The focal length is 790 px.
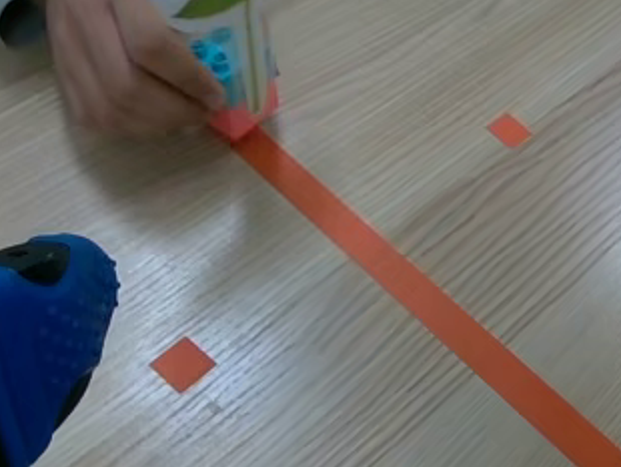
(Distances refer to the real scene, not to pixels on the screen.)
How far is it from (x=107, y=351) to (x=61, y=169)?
0.107 m

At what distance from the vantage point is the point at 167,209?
385mm

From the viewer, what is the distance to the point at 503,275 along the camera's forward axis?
372mm

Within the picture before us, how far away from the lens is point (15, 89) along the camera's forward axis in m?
0.427

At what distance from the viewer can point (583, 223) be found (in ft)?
1.289

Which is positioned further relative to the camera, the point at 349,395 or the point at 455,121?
the point at 455,121

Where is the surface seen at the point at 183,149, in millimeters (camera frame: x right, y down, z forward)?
(-64, -43, 408)

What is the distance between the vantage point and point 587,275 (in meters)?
0.374

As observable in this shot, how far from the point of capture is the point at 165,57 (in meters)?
0.359

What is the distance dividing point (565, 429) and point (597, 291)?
7.6 centimetres

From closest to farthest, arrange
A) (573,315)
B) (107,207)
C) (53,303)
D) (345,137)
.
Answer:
(53,303), (573,315), (107,207), (345,137)

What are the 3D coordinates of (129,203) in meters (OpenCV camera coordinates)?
(-0.087, -0.014, 0.387)

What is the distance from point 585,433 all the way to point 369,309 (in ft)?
0.354

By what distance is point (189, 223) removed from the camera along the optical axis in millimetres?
381

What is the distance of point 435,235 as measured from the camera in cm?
38.4

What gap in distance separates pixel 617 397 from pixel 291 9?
0.292 metres

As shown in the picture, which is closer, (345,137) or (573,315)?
(573,315)

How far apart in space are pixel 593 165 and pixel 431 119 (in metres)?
0.092

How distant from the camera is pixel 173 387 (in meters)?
0.331

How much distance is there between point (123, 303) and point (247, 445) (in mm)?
87

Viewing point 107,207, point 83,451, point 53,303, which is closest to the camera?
point 53,303

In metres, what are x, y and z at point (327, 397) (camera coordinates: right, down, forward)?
(0.008, 0.069, 0.331)

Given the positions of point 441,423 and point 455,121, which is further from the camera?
point 455,121
